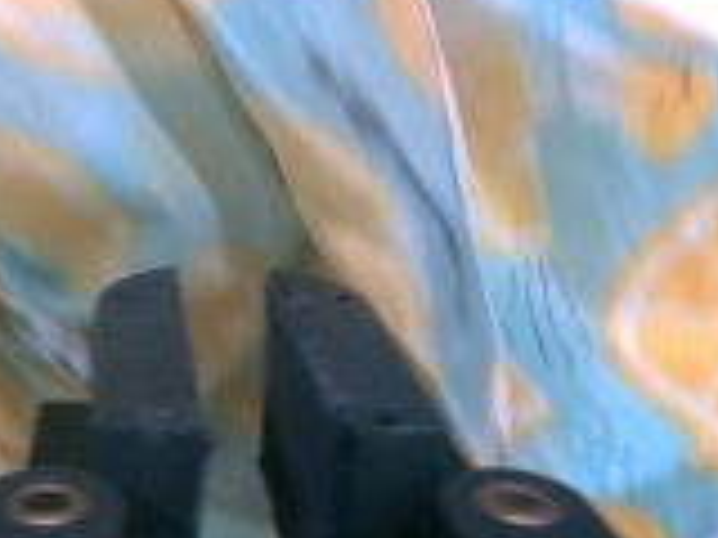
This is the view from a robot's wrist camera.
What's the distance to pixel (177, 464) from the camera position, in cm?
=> 7.1
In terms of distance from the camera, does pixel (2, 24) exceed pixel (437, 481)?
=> Yep
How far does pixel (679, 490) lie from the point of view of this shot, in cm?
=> 15.1
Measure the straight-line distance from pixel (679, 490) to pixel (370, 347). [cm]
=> 8.2
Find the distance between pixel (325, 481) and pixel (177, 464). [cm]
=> 1.2
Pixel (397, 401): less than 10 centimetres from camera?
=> Yep
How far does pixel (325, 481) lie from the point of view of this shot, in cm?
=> 7.6
